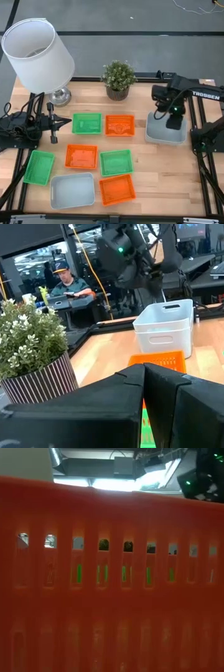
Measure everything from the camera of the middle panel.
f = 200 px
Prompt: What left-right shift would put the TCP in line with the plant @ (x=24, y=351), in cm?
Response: 17.3 centimetres left.

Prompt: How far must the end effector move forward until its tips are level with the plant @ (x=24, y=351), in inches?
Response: Approximately 7.8 inches.

